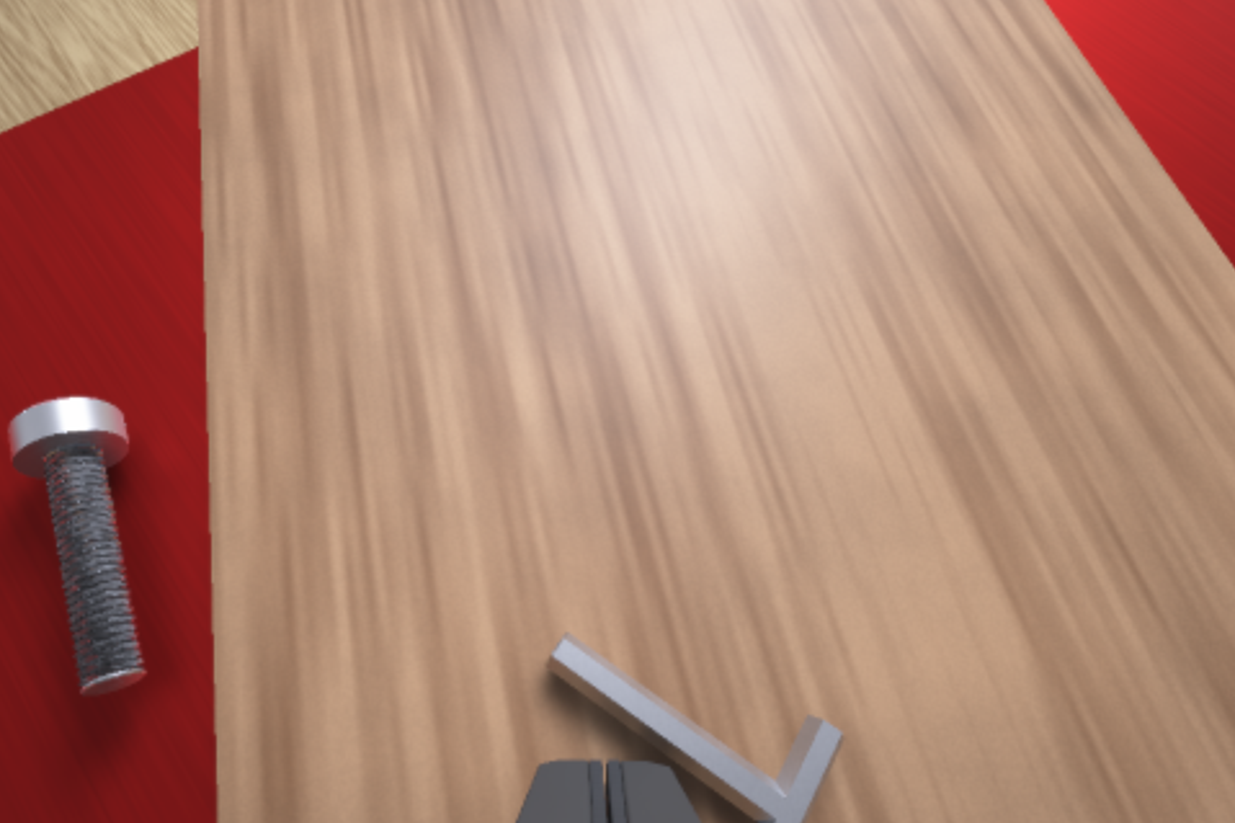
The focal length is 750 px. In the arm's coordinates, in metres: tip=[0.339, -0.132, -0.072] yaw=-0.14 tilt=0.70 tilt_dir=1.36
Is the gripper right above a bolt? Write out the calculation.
Bolt: pixel (83, 530)
Going straight down, the gripper lands at: (601, 769)
Gap right in the image ~ -0.095 m
Gap up in the image ~ 0.037 m
Image right, in the arm's axes = (cos(yaw), sin(yaw)) = (cos(-0.14), sin(-0.14)) = (0.990, -0.140)
Image up, in the arm's axes = (-sin(yaw), cos(yaw)) = (0.140, 0.990)
Move = gap right * image right + gap up * image up = -0.095 * (0.990, -0.140) + 0.037 * (0.140, 0.990) = (-0.089, 0.050) m
Target = tip + move = (0.339, -0.132) + (-0.089, 0.050) = (0.250, -0.082) m
Distance to move = sqrt((-0.089)**2 + 0.050**2) = 0.102 m
Lined up (within 0.02 m)? 0.102 >= 0.02, so no
